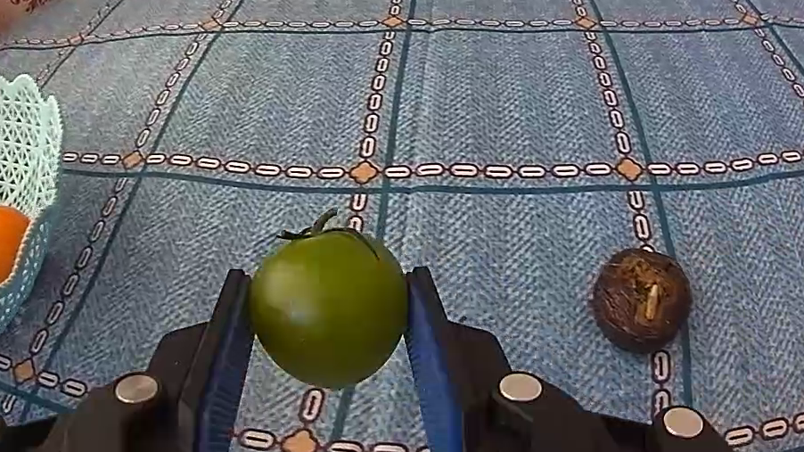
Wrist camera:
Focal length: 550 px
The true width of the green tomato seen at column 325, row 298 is 3.3 cm.
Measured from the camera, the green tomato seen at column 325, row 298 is 10.6 cm away.
